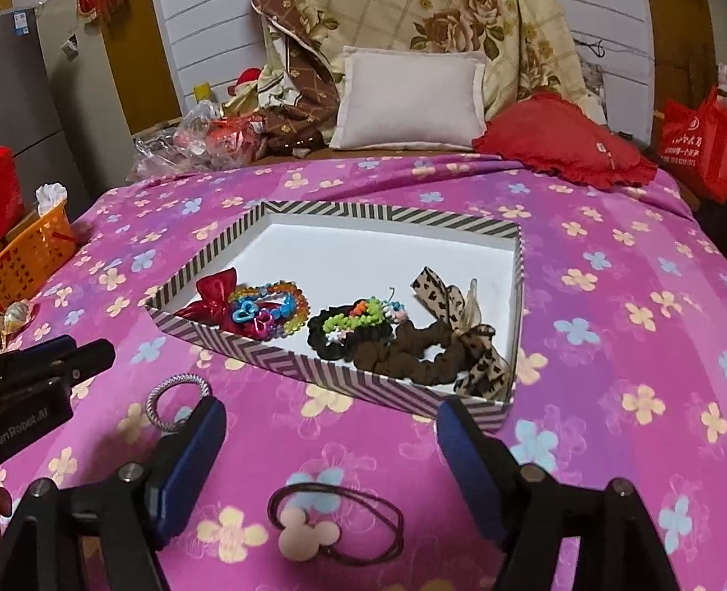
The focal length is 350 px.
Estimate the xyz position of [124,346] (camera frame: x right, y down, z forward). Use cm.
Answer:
(-25.3, 5.2, 29.8)

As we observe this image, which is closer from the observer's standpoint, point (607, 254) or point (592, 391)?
point (592, 391)

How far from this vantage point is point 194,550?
0.485 feet

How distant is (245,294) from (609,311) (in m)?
0.353

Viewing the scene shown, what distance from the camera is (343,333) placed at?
26.8cm

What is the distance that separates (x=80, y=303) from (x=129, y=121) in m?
1.265

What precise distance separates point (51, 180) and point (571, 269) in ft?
5.514

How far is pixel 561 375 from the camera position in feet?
0.747

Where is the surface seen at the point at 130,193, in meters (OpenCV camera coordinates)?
(-0.619, -0.288, 0.741)

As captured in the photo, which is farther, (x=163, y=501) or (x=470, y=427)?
(x=470, y=427)

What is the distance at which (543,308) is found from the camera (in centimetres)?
28.6

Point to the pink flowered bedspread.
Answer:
(624,321)

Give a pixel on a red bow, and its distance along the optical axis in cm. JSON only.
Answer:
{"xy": [209, 296], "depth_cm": 31.0}

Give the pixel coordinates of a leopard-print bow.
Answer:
(478,346)

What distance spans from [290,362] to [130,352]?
0.196 metres

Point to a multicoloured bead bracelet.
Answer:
(267, 306)

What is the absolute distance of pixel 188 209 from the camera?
0.563 metres

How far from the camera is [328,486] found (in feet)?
0.603

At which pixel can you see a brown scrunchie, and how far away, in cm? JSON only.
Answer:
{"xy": [411, 357], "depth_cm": 23.4}

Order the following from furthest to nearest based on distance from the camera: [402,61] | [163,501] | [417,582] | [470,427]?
1. [402,61]
2. [417,582]
3. [470,427]
4. [163,501]

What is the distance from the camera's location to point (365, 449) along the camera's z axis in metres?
0.204

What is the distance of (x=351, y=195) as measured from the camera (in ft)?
1.627
